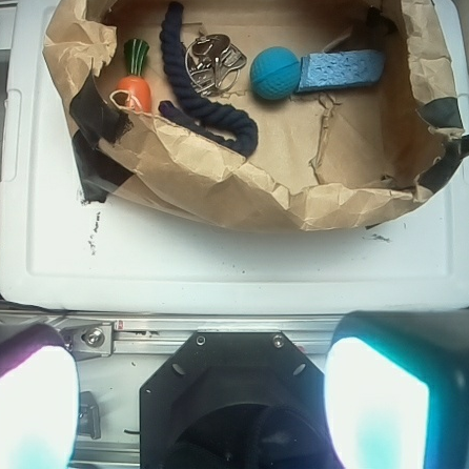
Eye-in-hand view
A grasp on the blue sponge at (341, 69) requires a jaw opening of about 3 cm.
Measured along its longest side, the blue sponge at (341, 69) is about 7 cm.
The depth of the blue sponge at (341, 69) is 27 cm.
